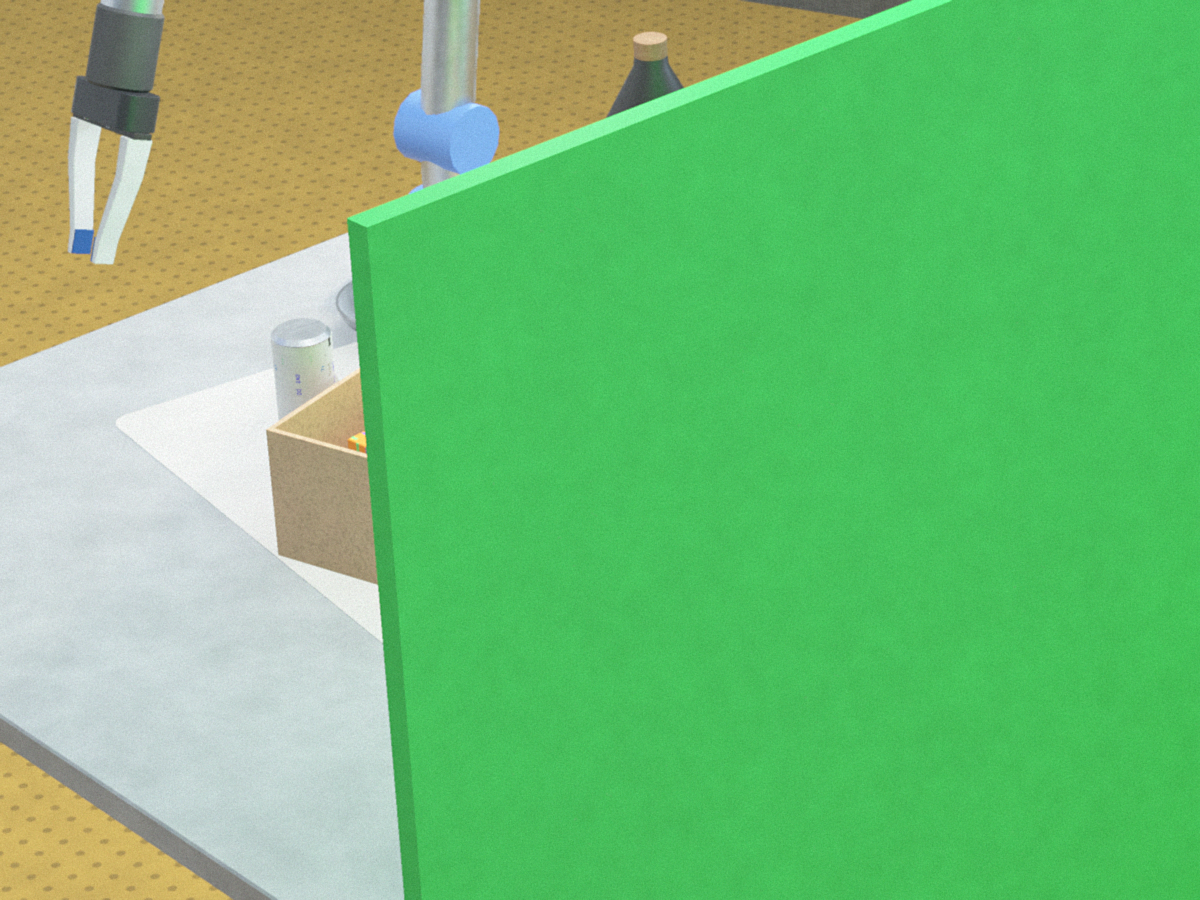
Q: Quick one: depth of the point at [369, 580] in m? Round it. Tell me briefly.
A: Around 3.0 metres.
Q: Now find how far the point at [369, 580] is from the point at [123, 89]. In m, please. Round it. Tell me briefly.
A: Estimated: 0.5 metres.
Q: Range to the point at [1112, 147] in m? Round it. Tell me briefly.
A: Around 2.7 metres.
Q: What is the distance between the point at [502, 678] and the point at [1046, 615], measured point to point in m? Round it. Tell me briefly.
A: Around 0.6 metres, point to point.
